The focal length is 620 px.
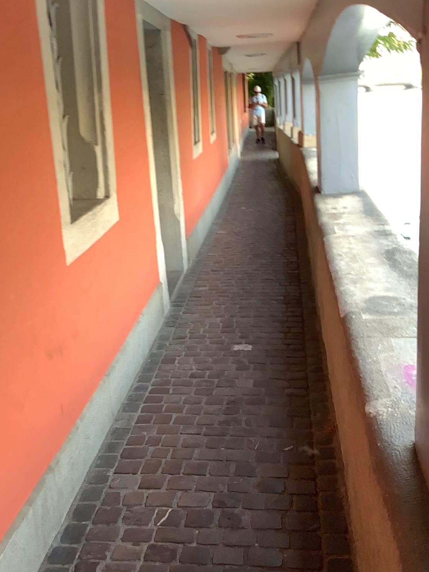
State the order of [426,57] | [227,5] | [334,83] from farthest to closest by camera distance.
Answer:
1. [334,83]
2. [227,5]
3. [426,57]

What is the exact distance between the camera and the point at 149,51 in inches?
169

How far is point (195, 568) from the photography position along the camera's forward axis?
1.89 m

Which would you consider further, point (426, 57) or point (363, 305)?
point (363, 305)

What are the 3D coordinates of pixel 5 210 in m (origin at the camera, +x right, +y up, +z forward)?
(-0.62, 0.22, 1.83)

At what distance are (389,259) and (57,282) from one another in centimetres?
154

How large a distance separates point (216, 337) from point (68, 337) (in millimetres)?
1507

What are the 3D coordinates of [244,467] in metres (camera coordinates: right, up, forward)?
(0.12, -0.71, 2.40)

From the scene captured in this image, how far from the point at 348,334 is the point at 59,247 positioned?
110 cm

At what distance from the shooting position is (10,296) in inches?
72.9

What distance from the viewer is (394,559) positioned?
114cm

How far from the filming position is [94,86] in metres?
2.97

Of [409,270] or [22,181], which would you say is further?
[409,270]

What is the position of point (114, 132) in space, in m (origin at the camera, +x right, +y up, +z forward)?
(-0.51, 0.79, 3.17)

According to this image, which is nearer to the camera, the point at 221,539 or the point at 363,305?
the point at 221,539

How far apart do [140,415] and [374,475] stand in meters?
1.64

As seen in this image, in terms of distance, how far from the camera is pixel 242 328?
3840 mm

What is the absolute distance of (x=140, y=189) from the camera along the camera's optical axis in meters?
3.70

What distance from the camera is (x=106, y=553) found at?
1.97 m

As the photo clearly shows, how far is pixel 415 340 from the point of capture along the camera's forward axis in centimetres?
147

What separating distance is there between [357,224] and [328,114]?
146 centimetres

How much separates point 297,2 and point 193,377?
2.58m

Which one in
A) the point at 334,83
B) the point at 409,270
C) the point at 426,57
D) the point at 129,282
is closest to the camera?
the point at 426,57
